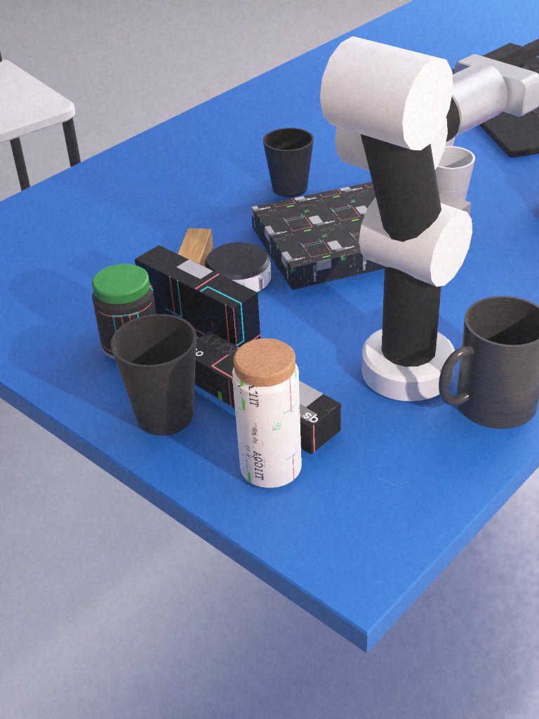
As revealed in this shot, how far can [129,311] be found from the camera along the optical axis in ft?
3.61

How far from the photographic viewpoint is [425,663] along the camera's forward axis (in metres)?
1.62

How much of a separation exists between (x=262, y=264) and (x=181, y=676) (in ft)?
2.53

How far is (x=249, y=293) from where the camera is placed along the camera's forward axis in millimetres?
1105

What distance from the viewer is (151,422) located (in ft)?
3.40

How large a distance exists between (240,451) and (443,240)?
28.9 centimetres

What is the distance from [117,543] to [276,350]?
105.1cm

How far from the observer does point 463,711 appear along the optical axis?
1.55m

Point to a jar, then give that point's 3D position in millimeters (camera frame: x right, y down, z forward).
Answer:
(120, 299), at (-168, -67, 1092)

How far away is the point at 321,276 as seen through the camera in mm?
1254

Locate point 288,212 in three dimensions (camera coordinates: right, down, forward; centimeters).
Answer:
(2.7, -20.2, 133.7)

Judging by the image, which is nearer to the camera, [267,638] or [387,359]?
[387,359]

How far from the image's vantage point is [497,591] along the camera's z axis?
1731 millimetres

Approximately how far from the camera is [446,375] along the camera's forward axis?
99.4 centimetres

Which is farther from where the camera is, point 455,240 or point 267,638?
point 267,638

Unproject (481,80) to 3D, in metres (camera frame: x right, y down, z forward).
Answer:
(0.225, -0.295, 1.028)

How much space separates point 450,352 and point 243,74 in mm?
2714

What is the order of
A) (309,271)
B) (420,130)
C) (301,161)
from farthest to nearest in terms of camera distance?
(301,161) > (309,271) > (420,130)
